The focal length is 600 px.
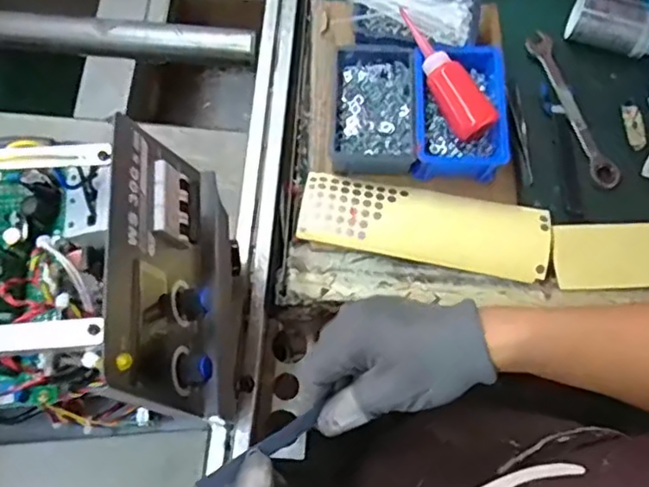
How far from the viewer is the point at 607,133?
2.303 feet

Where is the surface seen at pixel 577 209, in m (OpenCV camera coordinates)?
(0.285, -0.038, 0.674)

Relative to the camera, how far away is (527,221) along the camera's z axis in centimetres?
65.9

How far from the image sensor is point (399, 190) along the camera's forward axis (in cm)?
66.5

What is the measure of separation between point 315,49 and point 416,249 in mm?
279

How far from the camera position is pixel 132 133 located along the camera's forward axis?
39.5 cm

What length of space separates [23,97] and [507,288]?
152.7 cm

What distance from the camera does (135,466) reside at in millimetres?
582

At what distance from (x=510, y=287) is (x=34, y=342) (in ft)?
1.55

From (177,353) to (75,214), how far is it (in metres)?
0.12

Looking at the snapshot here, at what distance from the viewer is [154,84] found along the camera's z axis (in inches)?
55.07

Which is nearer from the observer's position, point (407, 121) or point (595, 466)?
point (595, 466)

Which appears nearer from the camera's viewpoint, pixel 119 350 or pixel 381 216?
pixel 119 350

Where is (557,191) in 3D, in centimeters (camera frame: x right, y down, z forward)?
(26.4, -5.9, 68.2)

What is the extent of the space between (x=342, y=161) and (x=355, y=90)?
0.290 feet

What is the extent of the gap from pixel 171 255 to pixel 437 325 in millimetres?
205

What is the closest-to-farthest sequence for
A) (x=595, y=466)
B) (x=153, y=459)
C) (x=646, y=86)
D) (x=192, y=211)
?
(x=595, y=466) < (x=192, y=211) < (x=153, y=459) < (x=646, y=86)

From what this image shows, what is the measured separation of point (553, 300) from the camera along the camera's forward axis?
0.65 metres

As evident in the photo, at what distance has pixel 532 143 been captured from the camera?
0.69 m

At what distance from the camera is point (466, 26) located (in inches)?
27.06

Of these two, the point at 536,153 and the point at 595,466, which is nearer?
the point at 595,466

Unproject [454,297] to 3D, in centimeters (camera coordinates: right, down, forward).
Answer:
(13.8, 5.7, 63.7)

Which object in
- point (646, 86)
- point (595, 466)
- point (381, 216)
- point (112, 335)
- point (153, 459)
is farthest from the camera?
point (646, 86)
